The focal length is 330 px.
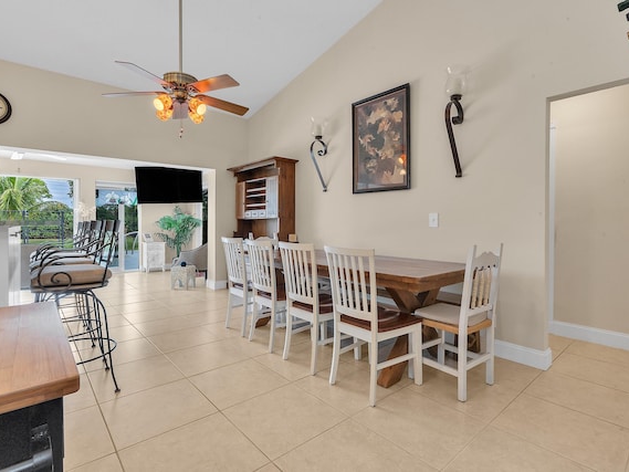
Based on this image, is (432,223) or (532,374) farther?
(432,223)

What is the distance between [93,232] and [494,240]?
12.3 feet

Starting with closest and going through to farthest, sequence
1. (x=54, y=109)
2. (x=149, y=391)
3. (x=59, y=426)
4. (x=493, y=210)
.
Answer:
(x=59, y=426) < (x=149, y=391) < (x=493, y=210) < (x=54, y=109)

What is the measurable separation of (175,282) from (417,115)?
14.5 ft

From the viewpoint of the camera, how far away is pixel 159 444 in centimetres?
167

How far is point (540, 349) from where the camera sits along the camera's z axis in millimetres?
2630

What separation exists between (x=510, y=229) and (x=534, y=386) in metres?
1.15

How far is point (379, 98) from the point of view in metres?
3.57

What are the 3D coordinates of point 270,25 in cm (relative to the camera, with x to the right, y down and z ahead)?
(-49, -230, 365)

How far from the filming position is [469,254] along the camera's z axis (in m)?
2.09

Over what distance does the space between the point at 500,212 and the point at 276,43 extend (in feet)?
10.2

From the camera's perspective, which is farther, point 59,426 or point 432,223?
point 432,223

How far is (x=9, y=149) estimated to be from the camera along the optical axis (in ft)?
12.5

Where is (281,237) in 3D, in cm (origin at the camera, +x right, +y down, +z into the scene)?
(-47, 2, 464)

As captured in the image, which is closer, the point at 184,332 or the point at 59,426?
the point at 59,426

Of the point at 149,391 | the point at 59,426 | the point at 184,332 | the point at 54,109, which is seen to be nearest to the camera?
the point at 59,426

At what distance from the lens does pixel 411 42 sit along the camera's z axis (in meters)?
3.33

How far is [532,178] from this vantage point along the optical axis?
2603 mm

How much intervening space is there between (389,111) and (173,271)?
164 inches

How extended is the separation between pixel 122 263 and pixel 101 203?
54.3 inches

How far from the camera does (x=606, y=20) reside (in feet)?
7.45

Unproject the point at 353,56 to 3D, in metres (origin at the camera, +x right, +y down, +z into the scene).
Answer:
(0.45, -2.09, 3.90)

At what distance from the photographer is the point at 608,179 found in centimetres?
304
